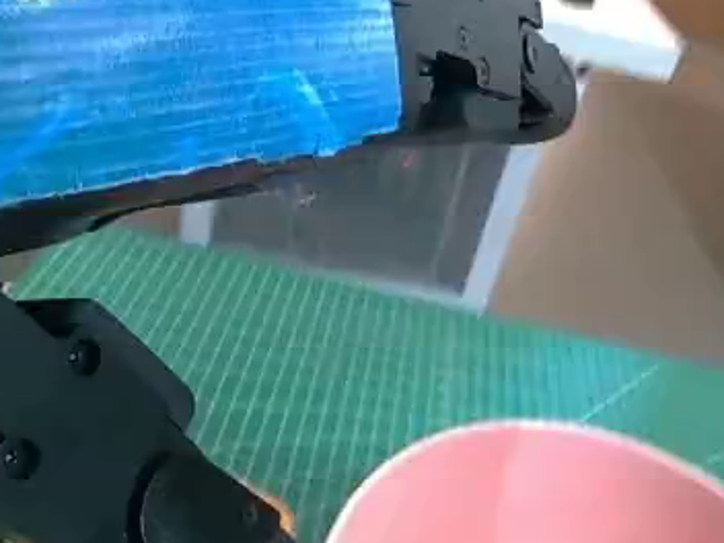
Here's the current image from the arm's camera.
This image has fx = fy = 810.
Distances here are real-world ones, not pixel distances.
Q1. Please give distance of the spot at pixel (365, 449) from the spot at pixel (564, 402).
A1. Approximately 5.6 in

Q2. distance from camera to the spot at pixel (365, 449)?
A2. Approximately 17.0 in

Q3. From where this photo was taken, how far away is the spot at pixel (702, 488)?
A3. Approximately 12.4 in

